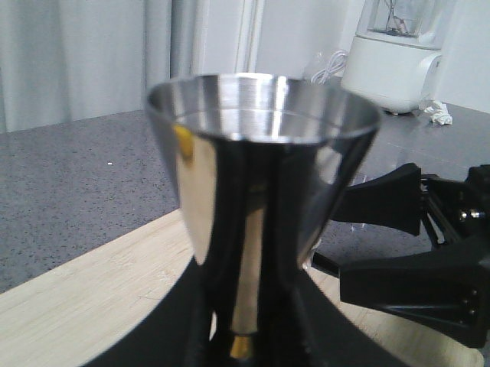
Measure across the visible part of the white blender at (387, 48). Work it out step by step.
Physical size ≈ 20.3 cm
Endpoints: (352, 40), (439, 60)
Size in pixels = √((439 − 352)² + (60 − 40)²) = 89 px
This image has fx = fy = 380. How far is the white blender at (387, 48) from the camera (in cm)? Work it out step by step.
Distance from the camera = focal length × physical size ÷ size in pixels = 380 × 20.3 ÷ 89 = 86.7 cm
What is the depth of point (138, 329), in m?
0.064
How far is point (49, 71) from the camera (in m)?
0.558
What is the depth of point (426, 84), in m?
0.899
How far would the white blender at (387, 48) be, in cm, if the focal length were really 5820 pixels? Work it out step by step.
Distance from the camera = focal length × physical size ÷ size in pixels = 5820 × 20.3 ÷ 89 = 1327.5 cm
